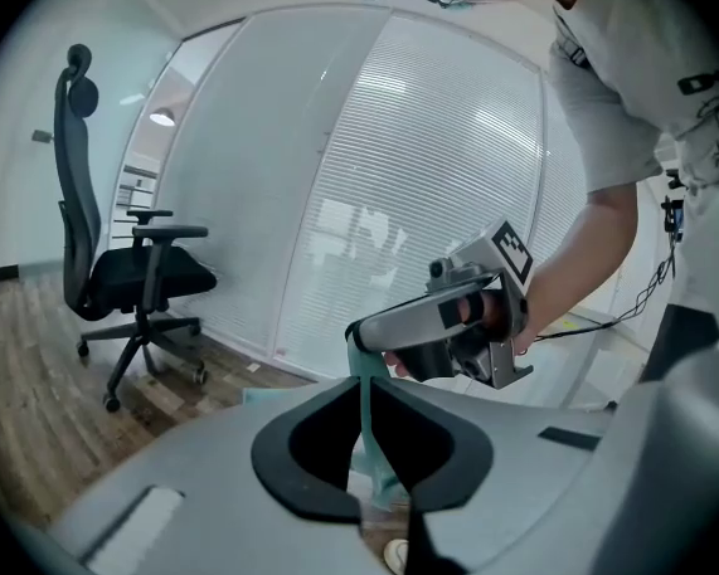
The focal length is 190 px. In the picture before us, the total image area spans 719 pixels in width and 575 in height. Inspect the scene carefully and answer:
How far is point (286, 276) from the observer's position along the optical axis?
0.88 m

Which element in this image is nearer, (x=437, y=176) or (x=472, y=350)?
(x=472, y=350)

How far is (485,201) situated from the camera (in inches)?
30.09

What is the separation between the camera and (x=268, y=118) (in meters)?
0.74

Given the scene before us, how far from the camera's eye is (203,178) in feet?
2.64

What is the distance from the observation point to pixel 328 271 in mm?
858

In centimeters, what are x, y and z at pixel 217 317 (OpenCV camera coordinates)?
(-80.9, 17.3, 93.7)

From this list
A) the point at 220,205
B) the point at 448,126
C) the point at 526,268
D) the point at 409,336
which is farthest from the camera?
the point at 220,205

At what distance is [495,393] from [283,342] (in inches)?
48.20

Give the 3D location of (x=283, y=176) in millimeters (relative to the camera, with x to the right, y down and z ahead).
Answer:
(-359, -523, 793)

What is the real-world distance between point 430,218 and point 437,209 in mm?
56

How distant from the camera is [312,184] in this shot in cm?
79.2

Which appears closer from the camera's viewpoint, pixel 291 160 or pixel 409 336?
pixel 409 336

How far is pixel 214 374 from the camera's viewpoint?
28.35 inches

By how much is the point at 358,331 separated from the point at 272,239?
873 mm

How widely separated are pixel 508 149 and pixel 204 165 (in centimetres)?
165.5

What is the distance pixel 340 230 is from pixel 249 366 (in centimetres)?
81.8

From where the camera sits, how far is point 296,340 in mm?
925

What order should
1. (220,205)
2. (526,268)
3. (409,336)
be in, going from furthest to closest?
1. (220,205)
2. (526,268)
3. (409,336)

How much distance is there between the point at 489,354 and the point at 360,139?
0.96 metres

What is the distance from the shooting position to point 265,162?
2.569ft

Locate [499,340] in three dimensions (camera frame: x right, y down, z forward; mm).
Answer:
(122, 47, 140)
